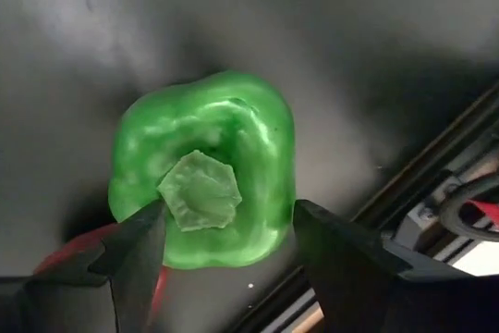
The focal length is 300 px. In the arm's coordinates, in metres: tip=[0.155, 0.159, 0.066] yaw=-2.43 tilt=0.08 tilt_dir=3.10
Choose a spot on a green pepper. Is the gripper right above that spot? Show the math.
Green pepper: at (202, 176)
Spot straight below the gripper: (238, 215)
Gap right in the picture ≈ -0.012 m
Gap up in the picture ≈ 0.015 m
Picture right, in the arm's axes = (cos(yaw), sin(yaw)) = (cos(-2.43), sin(-2.43)) = (-0.757, -0.653)
Picture up, in the arm's axes = (-sin(yaw), cos(yaw)) = (0.653, -0.757)
Move = gap right × picture right + gap up × picture up = -0.012 × (-0.757, -0.653) + 0.015 × (0.653, -0.757) = (0.019, -0.004) m
Target = tip + move = (0.155, 0.159) + (0.019, -0.004) = (0.174, 0.155) m
Length of the move = √(0.019² + (-0.004)²) = 0.019 m
Lined up (within 0.02 m)? 0.019 < 0.02, so yes
